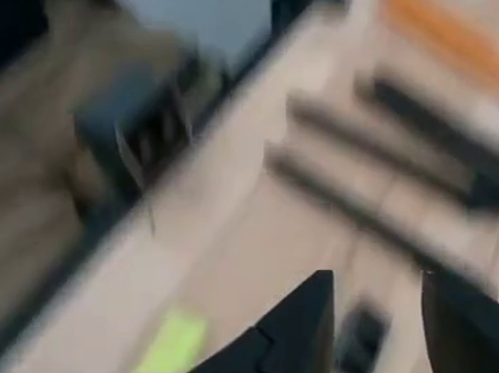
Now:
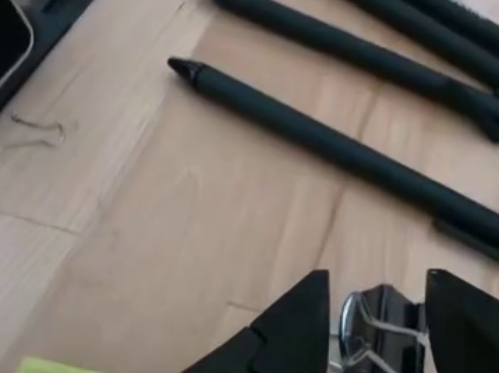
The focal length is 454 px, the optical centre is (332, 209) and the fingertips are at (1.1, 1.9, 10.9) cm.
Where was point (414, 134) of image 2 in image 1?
[416, 205]
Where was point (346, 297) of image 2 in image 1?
[352, 306]
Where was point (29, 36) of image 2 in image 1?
[185, 135]
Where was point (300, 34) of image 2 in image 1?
[348, 136]
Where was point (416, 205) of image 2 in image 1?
[406, 251]
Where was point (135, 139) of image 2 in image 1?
[240, 197]
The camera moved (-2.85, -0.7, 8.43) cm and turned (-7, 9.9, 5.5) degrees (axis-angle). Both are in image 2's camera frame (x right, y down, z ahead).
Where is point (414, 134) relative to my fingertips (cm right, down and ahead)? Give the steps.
Same point in image 1: (416, 205)
Lens distortion: small
Corrected for the turn = (416, 205) rotated by (7, -9.9, -5.5) degrees = (334, 145)
Shift in x = 334 - 414 = -80 px
Pixels from centre = 334 - 332 = 2 px
Depth = (focal length × move right - pixels from centre × move ahead) / shift = (454 × (-2.85) - 2 × 8.43) / (-80) = (-1293.9 - 16.86) / (-80) = -1310.76 / (-80) = 16.4 cm
Right of the camera = (x - centre x) × depth / focal length = (414 - 332) × 16.4 / 454 = 3.0 cm
Down from the camera = (y - centre y) × depth / focal length = (134 - 209) × 16.4 / 454 = -2.7 cm
From the fingertips = (right, down, depth) - fingertips = (3.0, -2.7, 16.4) - (1.1, 1.9, 10.9) = (1.9, -4.6, 5.5) cm
Between the fingers? no
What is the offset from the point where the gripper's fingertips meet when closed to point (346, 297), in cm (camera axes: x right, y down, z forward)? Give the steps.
Same point in image 1: (352, 306)
Lens distortion: small
Corrected for the turn = (352, 306) rotated by (7, -9.9, -5.5) degrees = (280, 251)
Shift in x = 280 - 346 = -66 px
Pixels from centre = 280 - 332 = -52 px
Depth = (focal length × move right - pixels from centre × move ahead) / shift = (454 × (-2.85) - (-52) × 8.43) / (-66) = (-1293.9 - (-438.36)) / (-66) = -855.54 / (-66) = 13.0 cm
Right of the camera = (x - centre x) × depth / focal length = (346 - 332) × 13.0 / 454 = 0.4 cm
Down from the camera = (y - centre y) × depth / focal length = (297 - 209) × 13.0 / 454 = 2.5 cm
From the fingertips = (right, down, depth) - fingertips = (0.4, 2.5, 13.0) - (1.1, 1.9, 10.9) = (-0.7, 0.6, 2.1) cm
Between the fingers? no
